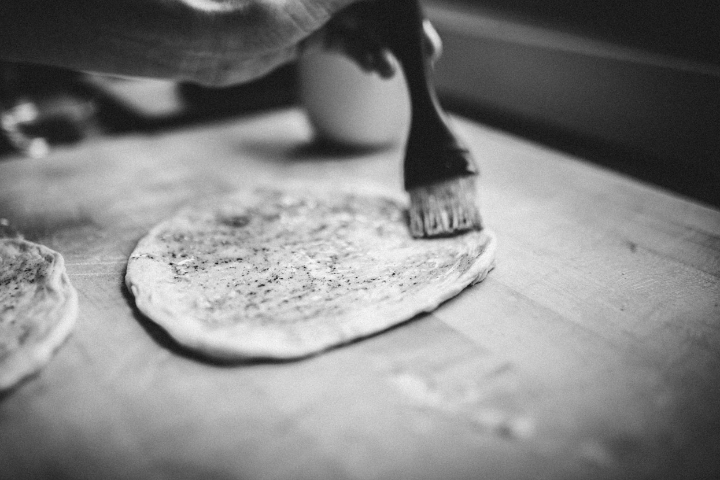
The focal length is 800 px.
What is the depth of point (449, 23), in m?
0.675
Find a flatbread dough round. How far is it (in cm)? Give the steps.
Pixel: (294, 273)
Endpoints: (126, 279), (491, 259)
Apparent size = √((491 - 126)² + (279 - 259)²) = 366 px
Real size ≈ 19.3 cm
Distance from the camera = focal length × real size / apparent size = 800 × 19.3 / 366 = 42.2 cm
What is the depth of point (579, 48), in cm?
57.1
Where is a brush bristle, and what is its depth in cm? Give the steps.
Pixel: (444, 209)
Endpoints: (410, 220), (475, 198)
Apparent size = √((475 - 410)² + (220 - 198)²) = 69 px
Real size ≈ 3.9 cm
Distance from the camera = focal length × real size / apparent size = 800 × 3.9 / 69 = 45.2 cm
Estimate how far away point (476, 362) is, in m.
0.365
